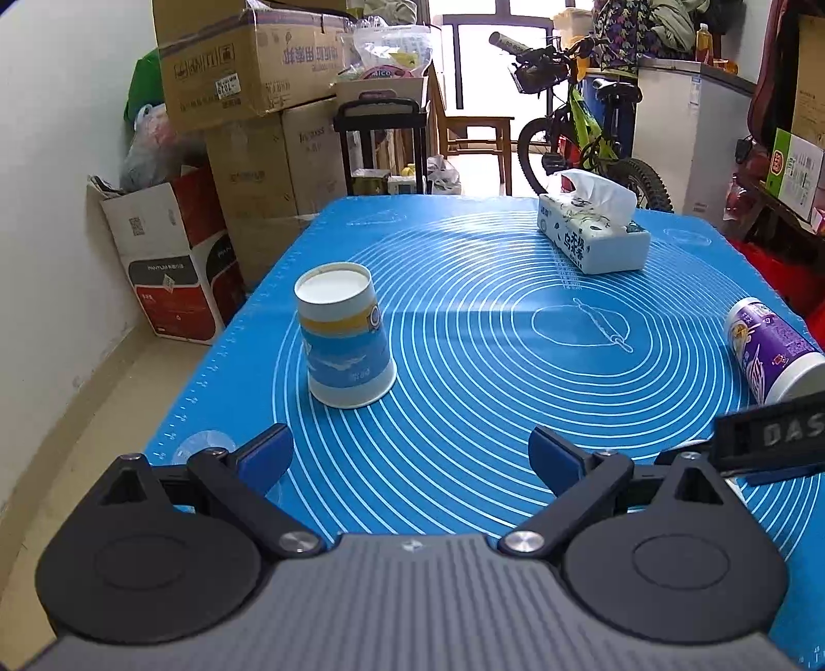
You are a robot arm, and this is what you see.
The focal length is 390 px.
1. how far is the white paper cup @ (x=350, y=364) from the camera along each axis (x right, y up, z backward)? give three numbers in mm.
[-41, -18, -248]
